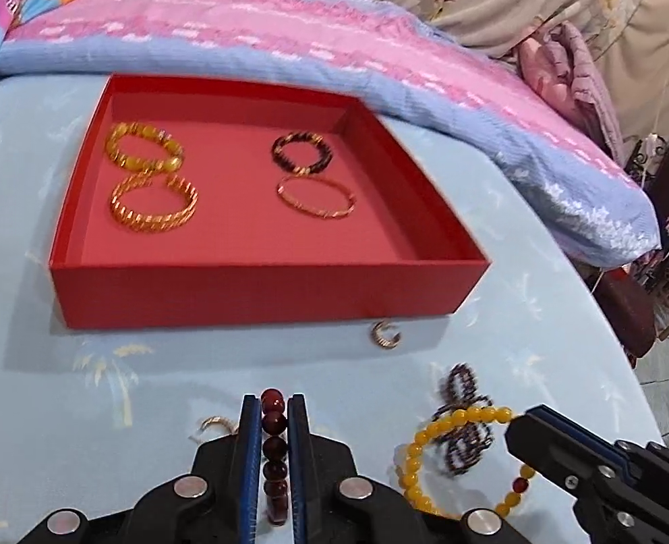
Which is farther away in this picture, pixel (183, 106) or pixel (463, 9)? Answer: Pixel (463, 9).
Pixel (127, 216) or pixel (441, 486): which one is nearer the camera? Answer: Pixel (441, 486).
How much distance separates the camera from pixel (618, 426)? Answer in m. Answer: 0.261 m.
Depth estimate for pixel (578, 295), please. Answer in m. Answer: 0.367 m.
Tell me the distance between pixel (578, 295) and pixel (463, 9). Answer in m. Answer: 1.147 m.
the depth at pixel (315, 69)? Answer in m. Answer: 0.476 m.
Find the real distance, not the image one, between pixel (618, 426) and pixel (441, 486). Answer in m. Answer: 0.191 m.
